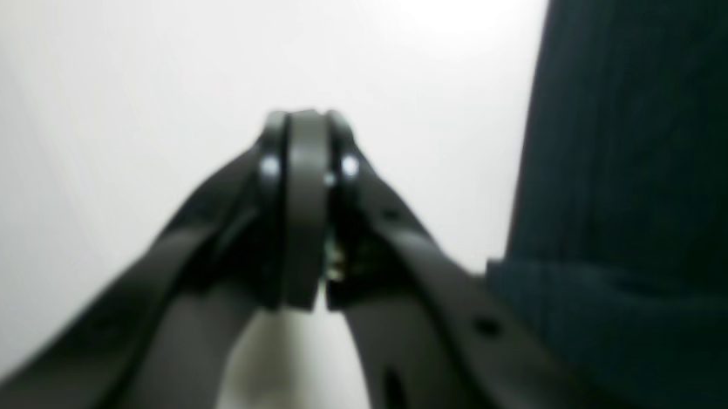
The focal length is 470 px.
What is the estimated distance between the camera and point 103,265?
17.9cm

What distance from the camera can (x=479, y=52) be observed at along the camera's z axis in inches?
6.55

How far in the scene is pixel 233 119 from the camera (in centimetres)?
17.4

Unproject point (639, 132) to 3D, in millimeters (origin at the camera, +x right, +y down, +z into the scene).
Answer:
(87, -23, 164)

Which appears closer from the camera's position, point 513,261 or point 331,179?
point 331,179

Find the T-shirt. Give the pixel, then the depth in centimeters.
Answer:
[690,121], 16.3 centimeters

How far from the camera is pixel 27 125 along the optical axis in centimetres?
18.1

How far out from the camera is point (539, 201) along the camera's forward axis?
166 millimetres

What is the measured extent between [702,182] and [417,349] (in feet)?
0.446

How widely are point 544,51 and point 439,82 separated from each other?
35mm

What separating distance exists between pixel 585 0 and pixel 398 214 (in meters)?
0.121

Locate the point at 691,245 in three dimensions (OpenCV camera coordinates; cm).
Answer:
(10.2, 1.2, 16.5)

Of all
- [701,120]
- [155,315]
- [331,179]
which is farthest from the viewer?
[701,120]

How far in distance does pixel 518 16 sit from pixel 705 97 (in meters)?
0.063

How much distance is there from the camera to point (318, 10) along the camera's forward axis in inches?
6.69

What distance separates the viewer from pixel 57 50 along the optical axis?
0.179m

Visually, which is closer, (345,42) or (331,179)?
(331,179)

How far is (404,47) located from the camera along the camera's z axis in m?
0.168
